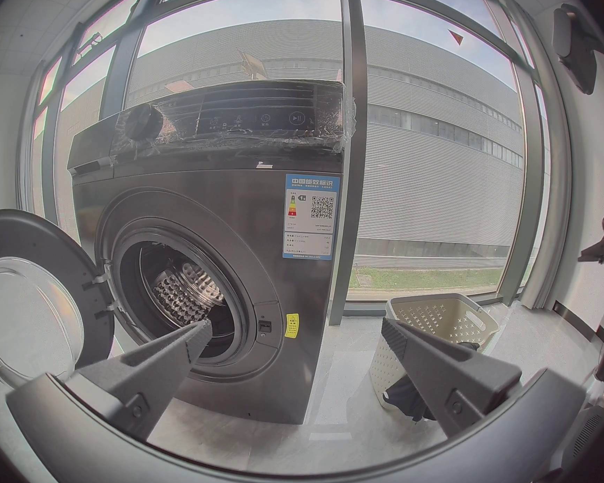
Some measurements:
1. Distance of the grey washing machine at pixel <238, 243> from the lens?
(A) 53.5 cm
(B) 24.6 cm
B
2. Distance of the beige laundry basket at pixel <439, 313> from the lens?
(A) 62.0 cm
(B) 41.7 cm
A
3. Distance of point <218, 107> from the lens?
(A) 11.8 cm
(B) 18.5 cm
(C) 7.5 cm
B
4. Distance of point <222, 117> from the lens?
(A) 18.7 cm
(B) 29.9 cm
A
